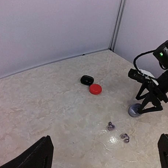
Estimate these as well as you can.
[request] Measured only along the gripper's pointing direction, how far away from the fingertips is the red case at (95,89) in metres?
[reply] 0.37m
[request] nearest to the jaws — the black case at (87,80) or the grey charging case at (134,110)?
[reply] The grey charging case
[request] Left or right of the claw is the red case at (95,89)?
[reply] Left
